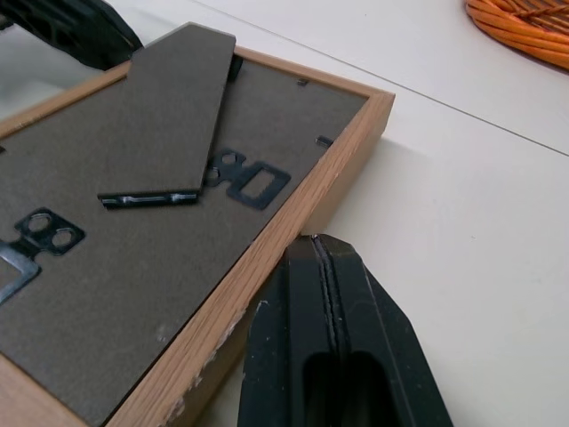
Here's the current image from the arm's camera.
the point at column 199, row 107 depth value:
13.7 centimetres.
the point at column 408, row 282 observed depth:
13.0 centimetres.
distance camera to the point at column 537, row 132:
20.9 centimetres.
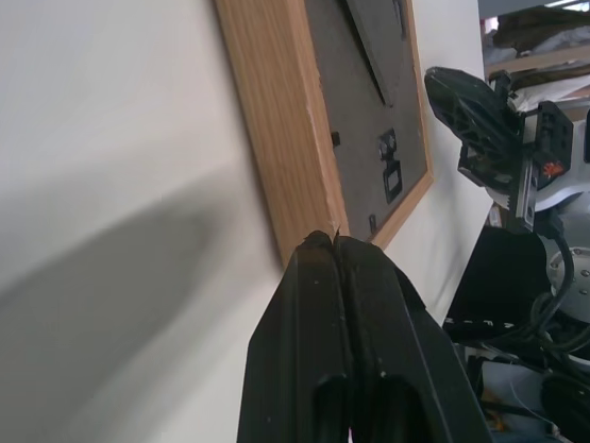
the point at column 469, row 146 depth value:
24.7 centimetres.
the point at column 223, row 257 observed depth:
13.4 centimetres.
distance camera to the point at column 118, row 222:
10.3 centimetres.
